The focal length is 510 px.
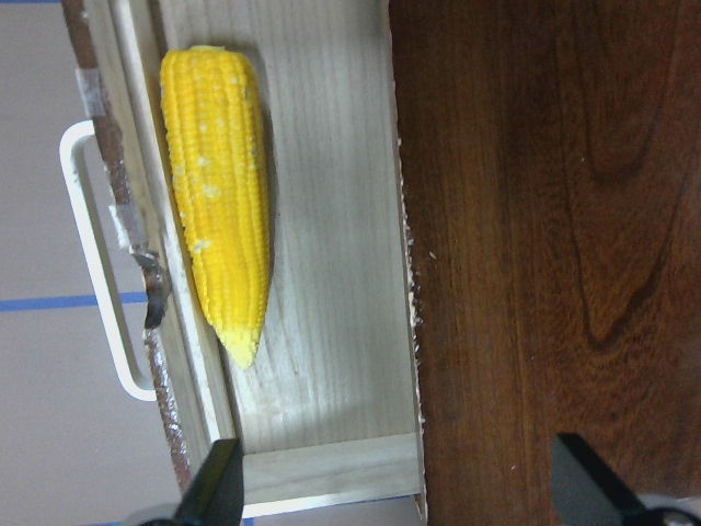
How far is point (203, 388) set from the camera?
296 millimetres

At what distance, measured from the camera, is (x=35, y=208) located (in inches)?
16.68

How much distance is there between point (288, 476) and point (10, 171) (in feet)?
1.074

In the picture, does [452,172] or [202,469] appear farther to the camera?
[452,172]

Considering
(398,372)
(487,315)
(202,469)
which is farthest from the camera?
(398,372)

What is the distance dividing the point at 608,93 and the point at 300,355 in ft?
0.744

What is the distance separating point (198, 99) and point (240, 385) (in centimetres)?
17.9

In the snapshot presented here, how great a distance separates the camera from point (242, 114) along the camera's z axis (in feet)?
0.815

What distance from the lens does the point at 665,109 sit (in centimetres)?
24.9

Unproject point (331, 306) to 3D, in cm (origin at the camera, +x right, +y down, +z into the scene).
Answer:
(-1.8, 2.8, 32.1)

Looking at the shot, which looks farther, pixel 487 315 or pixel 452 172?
pixel 487 315

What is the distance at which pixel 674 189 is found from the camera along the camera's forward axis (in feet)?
0.854

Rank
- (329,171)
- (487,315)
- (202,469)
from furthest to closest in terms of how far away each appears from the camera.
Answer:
1. (329,171)
2. (487,315)
3. (202,469)

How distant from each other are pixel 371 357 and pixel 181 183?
162 millimetres

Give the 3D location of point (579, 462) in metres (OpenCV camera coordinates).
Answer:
(0.053, 0.049, 0.124)

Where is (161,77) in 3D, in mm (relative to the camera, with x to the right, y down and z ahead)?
(-95, -89, 246)

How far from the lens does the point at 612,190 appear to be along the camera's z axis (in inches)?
10.06

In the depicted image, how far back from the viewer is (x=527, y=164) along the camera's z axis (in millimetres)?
246

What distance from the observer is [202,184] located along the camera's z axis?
25.4cm

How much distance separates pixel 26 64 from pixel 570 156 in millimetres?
397

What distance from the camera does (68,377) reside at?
47.1 cm

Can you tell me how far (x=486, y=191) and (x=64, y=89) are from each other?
345 millimetres

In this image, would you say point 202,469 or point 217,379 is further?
point 217,379
